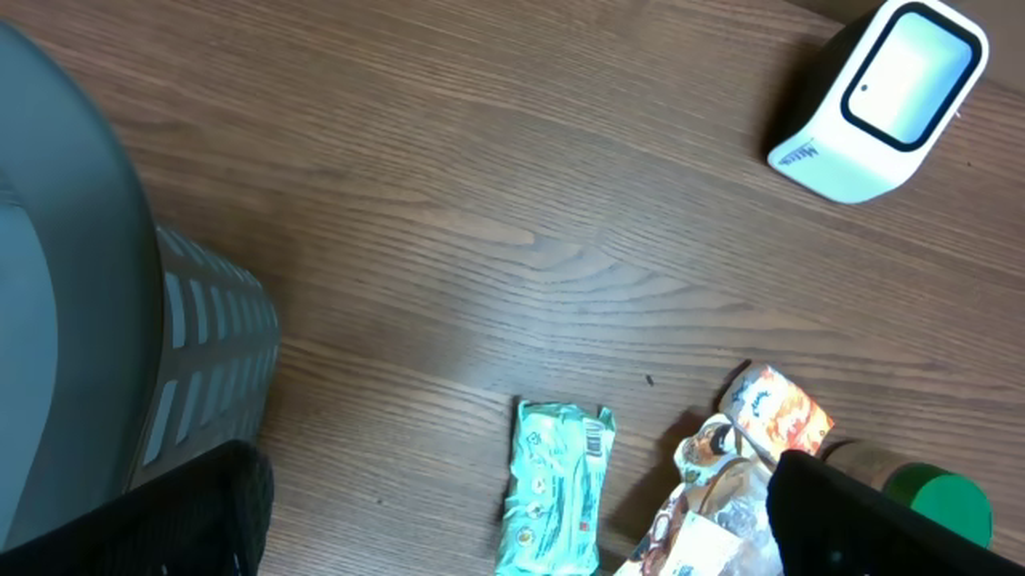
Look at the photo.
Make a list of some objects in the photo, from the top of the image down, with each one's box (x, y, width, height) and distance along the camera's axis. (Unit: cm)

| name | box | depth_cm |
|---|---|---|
| white digital device | [767, 0, 221, 203] | 36.3 |
| orange white snack packet | [719, 365, 114, 99] | 39.2 |
| teal plastic packet | [496, 402, 119, 174] | 36.6 |
| clear plastic snack bag | [617, 414, 141, 162] | 35.4 |
| green-capped container | [826, 442, 167, 105] | 34.5 |

